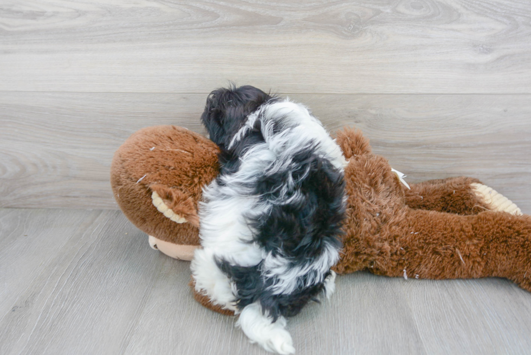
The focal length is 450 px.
What's the as-the-crow-flies distance from the brown stuffed animal near (371, 213) to the spot at pixel (390, 199)? Tell me briefly.

approx 1.4 in

Which of the spot at pixel (396, 266) and the spot at pixel (378, 124) is the camera farther from? Tell me briefly.

Looks like the spot at pixel (378, 124).

I want the depth gap: how far behind the brown stuffed animal near (371, 213) is the spot at pixel (111, 130)? Answer in a sentence.

The spot at pixel (111, 130) is farther by 4.8 in.

How far off is the spot at pixel (390, 199) from whoever took this picture? Tell me briefly.

Somewhere near 21.7 in.

How much distance lies between the spot at pixel (396, 266) and the spot at pixel (111, 130), point to point? Answer in a sentence.

I get 17.2 in.

